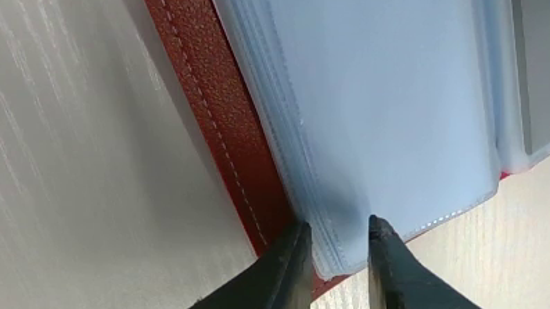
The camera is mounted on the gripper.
Where's the wallet at x=387, y=43 relative to the claw, left or right?
=> right
Quick check: fingertips to the wallet at x=387, y=43, along the approach axis, how far, in m? Roughly is fine.
=> 0.03 m
